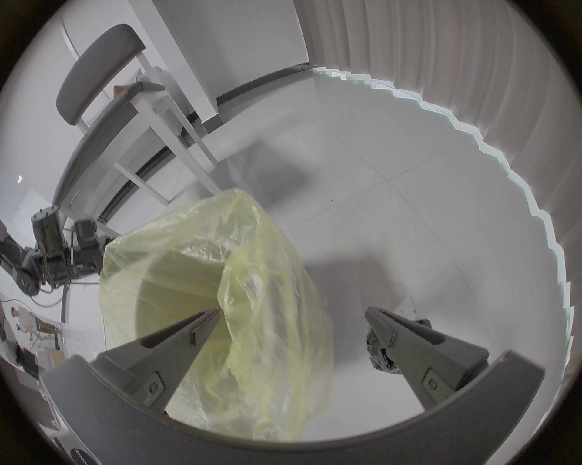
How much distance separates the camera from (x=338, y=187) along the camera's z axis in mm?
453

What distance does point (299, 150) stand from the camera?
57.7 cm

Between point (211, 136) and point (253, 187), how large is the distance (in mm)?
749

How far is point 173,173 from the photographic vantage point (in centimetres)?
82.6

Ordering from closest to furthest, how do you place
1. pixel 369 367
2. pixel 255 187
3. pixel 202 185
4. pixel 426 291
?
pixel 369 367
pixel 426 291
pixel 255 187
pixel 202 185

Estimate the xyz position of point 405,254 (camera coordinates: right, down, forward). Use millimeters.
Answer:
(273, 52, 324)

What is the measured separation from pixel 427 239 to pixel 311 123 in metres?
0.682

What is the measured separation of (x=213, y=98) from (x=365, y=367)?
72.64 inches

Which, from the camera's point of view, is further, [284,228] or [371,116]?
[371,116]

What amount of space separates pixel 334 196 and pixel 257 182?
0.918 feet

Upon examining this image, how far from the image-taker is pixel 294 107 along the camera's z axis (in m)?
0.792

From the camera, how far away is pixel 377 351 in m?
0.154

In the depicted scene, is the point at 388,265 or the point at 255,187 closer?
the point at 388,265

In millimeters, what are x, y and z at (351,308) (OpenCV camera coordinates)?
(130, 164, 309)

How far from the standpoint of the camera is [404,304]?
279mm

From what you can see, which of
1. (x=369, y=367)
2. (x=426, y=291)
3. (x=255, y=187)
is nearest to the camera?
(x=369, y=367)

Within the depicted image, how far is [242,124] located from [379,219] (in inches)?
37.97

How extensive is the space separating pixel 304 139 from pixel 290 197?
12.61 inches

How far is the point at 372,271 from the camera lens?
0.330 m

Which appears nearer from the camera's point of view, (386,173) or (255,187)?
(386,173)

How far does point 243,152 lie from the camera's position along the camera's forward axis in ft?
2.223

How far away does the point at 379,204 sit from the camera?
1.297ft

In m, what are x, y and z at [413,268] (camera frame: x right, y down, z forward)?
(0.284, 0.083, 0.305)
